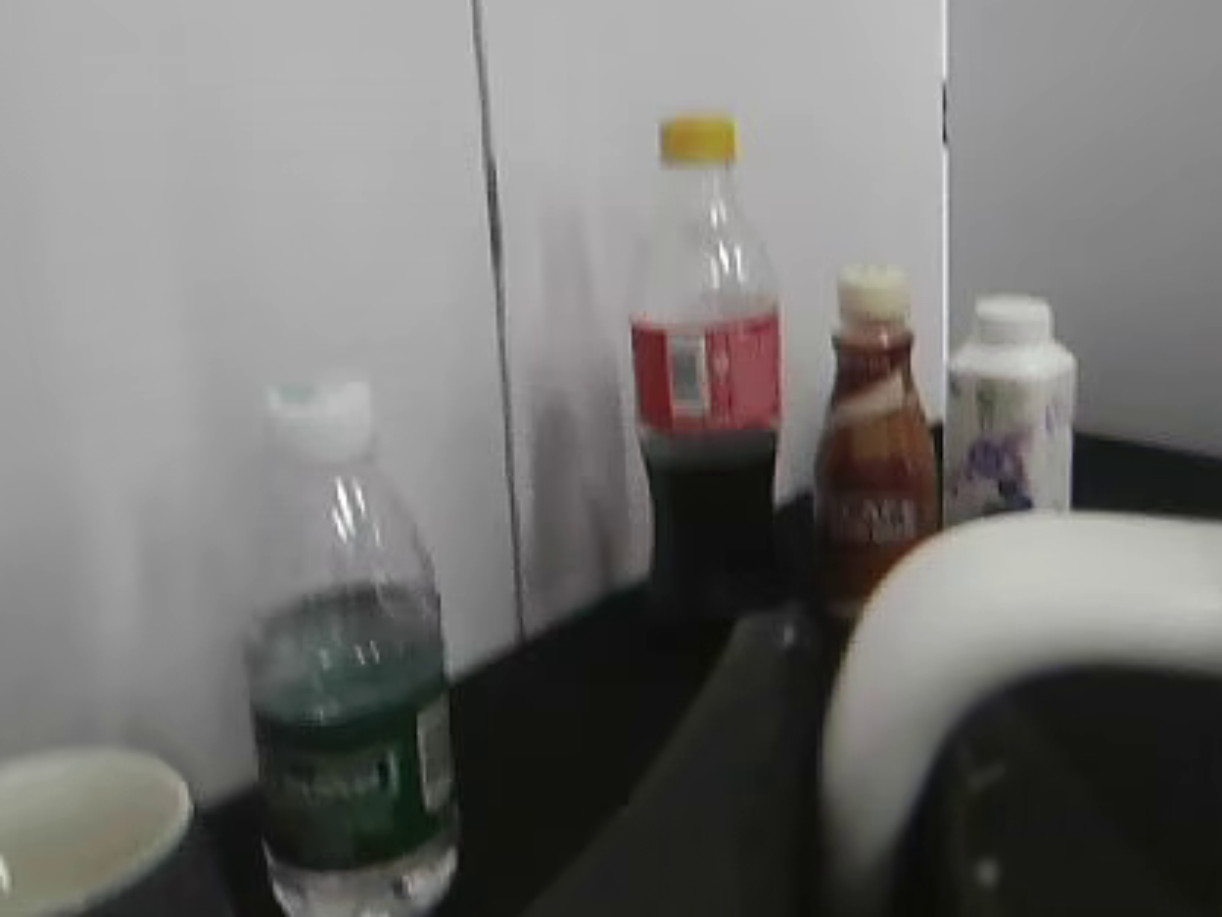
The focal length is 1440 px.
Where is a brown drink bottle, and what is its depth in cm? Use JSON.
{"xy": [873, 448], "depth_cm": 63.4}
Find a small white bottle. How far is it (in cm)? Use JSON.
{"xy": [1009, 415], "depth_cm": 71.1}
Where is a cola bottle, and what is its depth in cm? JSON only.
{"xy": [706, 386], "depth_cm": 57.5}
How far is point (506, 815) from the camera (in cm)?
51.3
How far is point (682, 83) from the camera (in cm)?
69.0
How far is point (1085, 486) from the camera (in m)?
0.815
